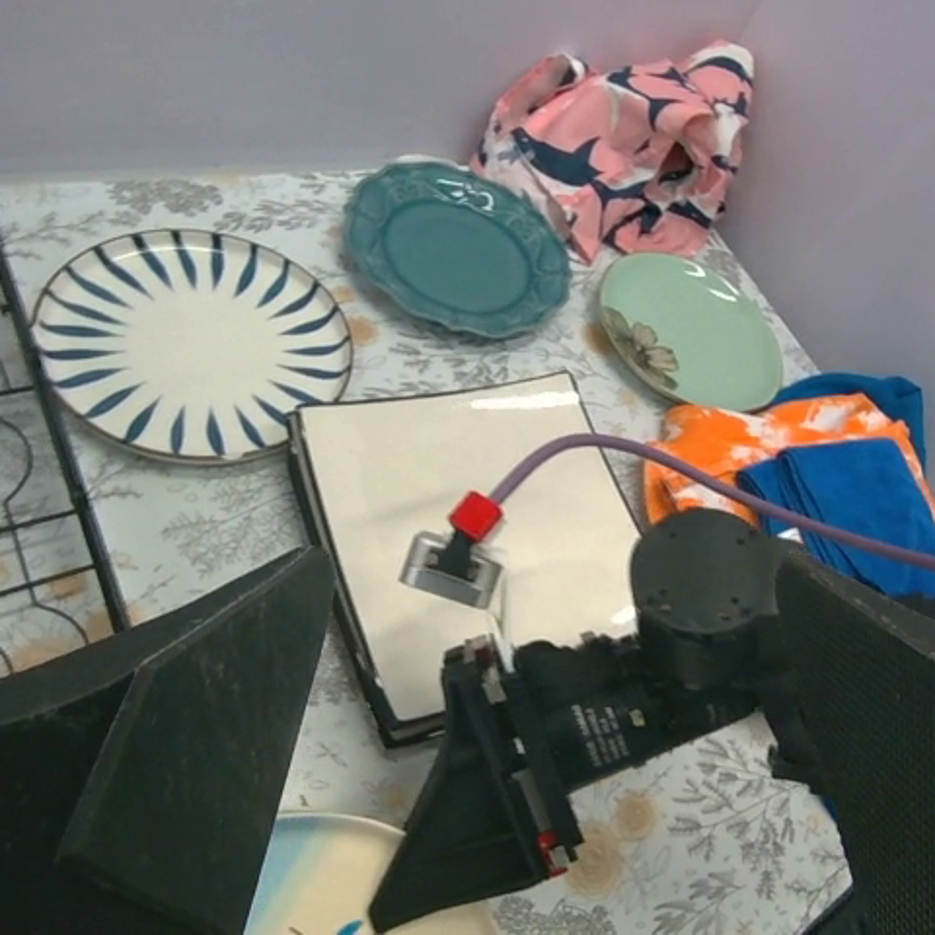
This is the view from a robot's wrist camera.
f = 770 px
From the wrist camera, does the blue-and-cream plate at 326,861 show up left or right of the gripper?
=> The answer is left.
How far does the arm still need to advance before the fingertips are even with the blue-and-cream plate at 326,861?
=> Approx. 1.3 cm.
